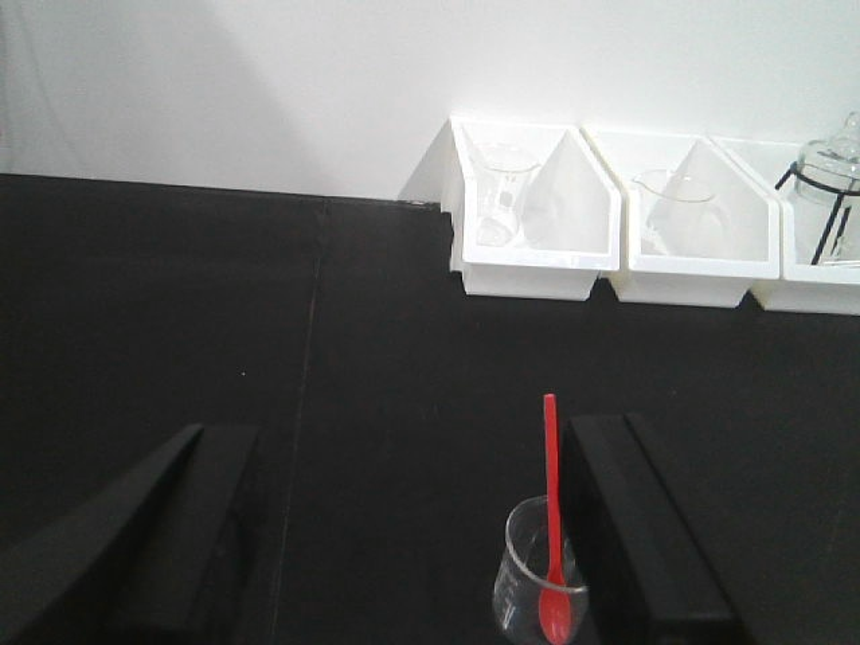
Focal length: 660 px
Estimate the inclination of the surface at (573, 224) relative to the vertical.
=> About 13 deg.
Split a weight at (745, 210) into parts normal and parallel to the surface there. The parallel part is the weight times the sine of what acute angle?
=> About 73 deg.
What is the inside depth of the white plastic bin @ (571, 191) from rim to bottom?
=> About 11 cm.
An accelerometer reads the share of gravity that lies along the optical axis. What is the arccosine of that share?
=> About 53 deg.
